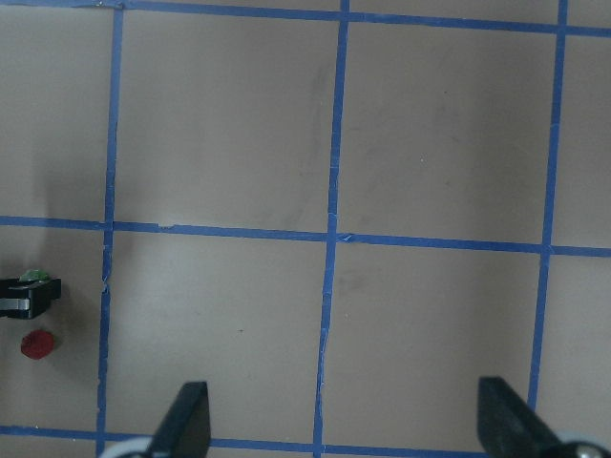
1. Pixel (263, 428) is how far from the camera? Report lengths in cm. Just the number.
49.8
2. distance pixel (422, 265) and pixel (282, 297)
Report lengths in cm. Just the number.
15.9
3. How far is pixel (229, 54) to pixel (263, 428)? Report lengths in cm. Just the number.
41.6
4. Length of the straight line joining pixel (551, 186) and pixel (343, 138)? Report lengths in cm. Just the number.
23.5
